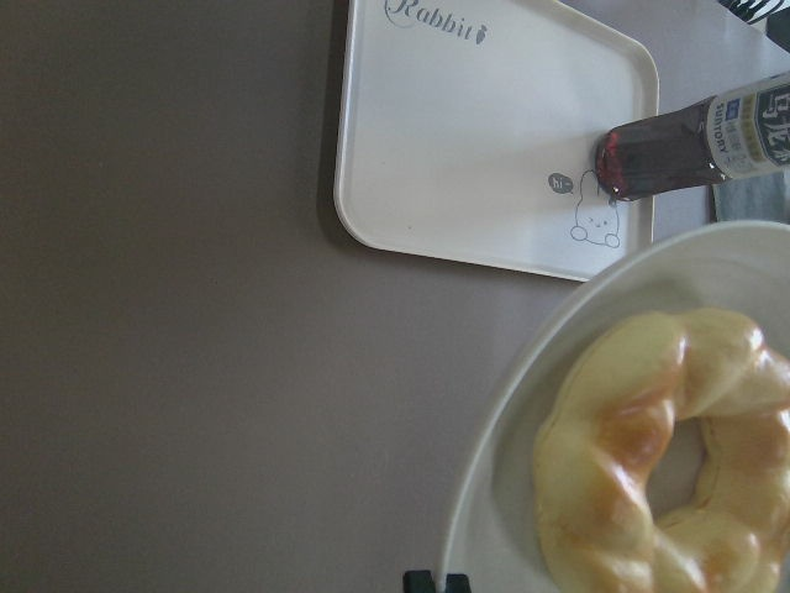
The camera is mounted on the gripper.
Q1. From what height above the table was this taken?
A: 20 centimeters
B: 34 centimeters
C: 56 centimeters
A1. B

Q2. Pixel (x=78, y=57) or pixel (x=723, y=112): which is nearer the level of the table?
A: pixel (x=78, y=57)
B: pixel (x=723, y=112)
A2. A

